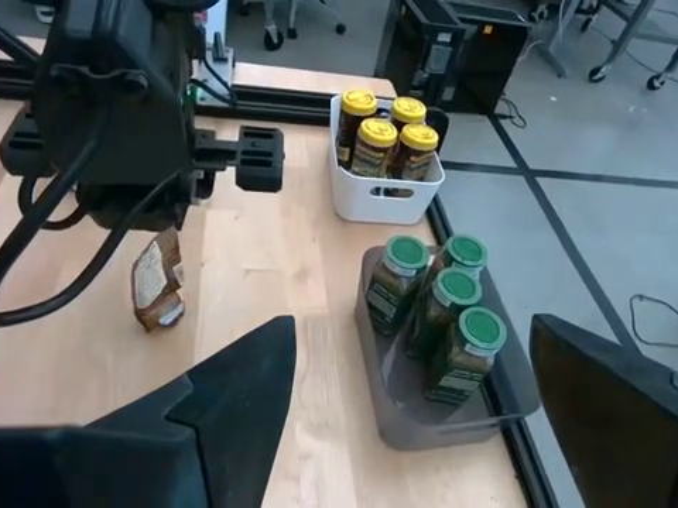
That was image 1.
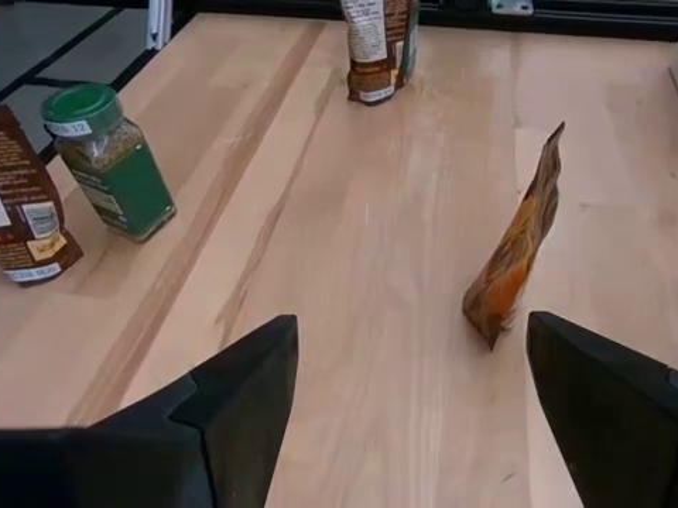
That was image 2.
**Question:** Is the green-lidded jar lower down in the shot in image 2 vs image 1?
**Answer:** no

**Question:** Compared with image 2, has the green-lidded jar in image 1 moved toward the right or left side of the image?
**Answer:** right

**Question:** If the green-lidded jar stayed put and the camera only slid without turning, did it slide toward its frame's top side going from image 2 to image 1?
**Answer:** yes

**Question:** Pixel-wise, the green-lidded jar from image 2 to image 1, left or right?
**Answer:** right

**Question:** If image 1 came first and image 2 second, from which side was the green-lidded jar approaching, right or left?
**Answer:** right

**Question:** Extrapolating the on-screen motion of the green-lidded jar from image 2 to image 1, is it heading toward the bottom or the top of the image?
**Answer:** the bottom

